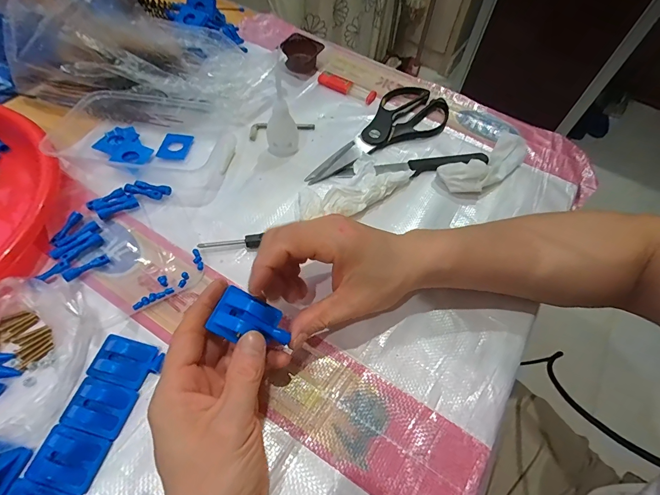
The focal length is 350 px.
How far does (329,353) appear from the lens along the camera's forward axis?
0.952 feet

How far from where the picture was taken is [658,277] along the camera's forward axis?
28.4 cm

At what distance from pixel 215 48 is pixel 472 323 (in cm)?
46.0

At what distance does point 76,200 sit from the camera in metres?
0.363

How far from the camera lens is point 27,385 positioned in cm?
27.0

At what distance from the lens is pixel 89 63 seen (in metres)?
0.391

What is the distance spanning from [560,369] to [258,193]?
1597 millimetres

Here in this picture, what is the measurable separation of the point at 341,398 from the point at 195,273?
171mm

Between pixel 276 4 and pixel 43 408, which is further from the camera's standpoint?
pixel 276 4

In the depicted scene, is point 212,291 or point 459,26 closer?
point 212,291

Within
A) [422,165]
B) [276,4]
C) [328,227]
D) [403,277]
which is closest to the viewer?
[328,227]

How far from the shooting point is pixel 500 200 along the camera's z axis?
0.399m

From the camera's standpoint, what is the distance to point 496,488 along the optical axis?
43.2 cm

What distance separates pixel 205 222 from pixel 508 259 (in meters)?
0.288

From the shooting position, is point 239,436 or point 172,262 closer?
point 239,436

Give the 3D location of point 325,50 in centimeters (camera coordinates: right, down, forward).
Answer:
(-0.6, -29.6, 52.4)

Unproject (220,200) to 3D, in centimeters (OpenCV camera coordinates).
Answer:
(-11.7, -5.0, 37.4)

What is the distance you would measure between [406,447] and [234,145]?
35.2 centimetres

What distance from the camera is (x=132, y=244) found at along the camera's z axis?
33.7 centimetres

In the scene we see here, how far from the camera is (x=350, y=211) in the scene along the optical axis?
1.171 ft

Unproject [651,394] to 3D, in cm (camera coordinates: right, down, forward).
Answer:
(122.4, 56.0, 130.2)

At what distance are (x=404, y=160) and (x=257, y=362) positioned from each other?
301mm

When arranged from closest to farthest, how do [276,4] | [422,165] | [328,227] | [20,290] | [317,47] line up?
[328,227], [20,290], [422,165], [317,47], [276,4]
